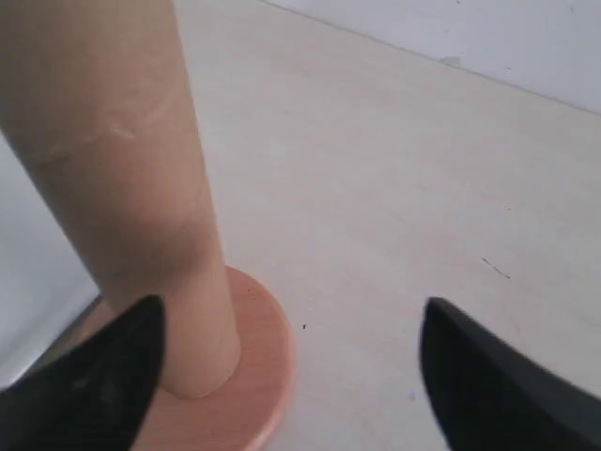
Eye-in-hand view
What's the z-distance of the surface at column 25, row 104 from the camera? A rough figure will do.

10 cm.

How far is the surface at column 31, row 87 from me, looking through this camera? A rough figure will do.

10 cm.

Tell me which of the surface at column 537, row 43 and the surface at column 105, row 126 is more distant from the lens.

The surface at column 537, row 43.

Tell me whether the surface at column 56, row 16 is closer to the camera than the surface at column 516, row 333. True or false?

True.

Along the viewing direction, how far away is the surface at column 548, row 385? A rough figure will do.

8 cm.

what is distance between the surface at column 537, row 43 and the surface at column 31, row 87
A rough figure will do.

47 cm.

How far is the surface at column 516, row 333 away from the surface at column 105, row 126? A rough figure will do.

29 cm.

